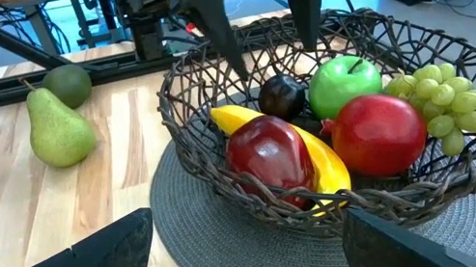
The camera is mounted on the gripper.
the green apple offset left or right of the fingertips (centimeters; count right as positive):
11.0
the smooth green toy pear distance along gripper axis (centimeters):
26.5
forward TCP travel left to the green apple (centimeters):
25.0
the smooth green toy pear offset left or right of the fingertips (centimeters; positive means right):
-20.2
